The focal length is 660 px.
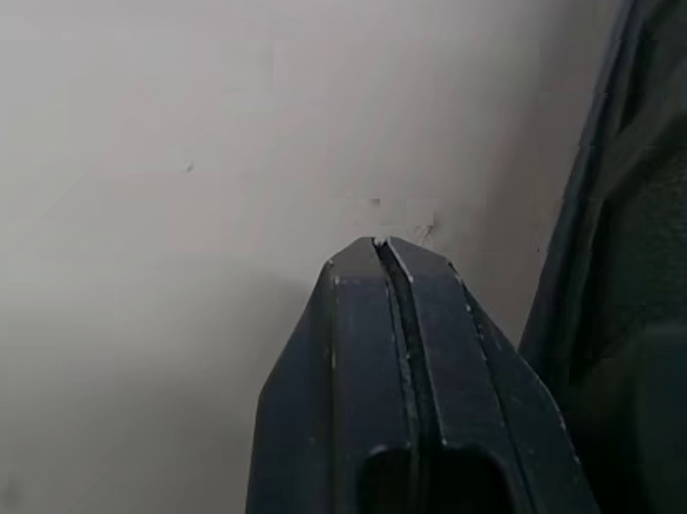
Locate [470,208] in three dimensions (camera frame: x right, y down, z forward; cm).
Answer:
(2.3, -0.9, 12.0)

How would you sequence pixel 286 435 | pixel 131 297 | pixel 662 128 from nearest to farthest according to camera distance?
pixel 286 435
pixel 662 128
pixel 131 297

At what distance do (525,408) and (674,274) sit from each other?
0.081ft

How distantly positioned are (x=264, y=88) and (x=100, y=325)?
61mm

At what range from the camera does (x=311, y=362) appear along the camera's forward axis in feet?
0.227

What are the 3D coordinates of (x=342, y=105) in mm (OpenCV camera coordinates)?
(0, -32, 136)

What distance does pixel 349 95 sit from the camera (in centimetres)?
13.7

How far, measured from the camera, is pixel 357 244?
99 millimetres

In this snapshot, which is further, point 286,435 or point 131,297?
point 131,297

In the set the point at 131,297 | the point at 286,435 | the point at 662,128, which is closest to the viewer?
the point at 286,435

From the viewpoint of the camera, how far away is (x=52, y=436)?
0.096 m

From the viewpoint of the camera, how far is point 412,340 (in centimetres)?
6.8

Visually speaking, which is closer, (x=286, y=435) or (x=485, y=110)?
(x=286, y=435)

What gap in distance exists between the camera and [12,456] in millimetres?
95

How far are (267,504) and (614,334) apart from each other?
0.044 metres

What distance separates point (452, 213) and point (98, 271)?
0.207ft

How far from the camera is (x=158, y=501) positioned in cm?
9.0

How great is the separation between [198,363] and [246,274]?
0.060 ft

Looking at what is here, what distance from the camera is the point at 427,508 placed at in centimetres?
6.2

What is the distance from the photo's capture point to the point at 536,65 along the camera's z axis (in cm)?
14.1

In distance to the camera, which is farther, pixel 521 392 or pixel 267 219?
pixel 267 219

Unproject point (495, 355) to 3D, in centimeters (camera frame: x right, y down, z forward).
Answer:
(1.6, 1.0, 6.8)

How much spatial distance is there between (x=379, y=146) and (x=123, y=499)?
7.7 centimetres
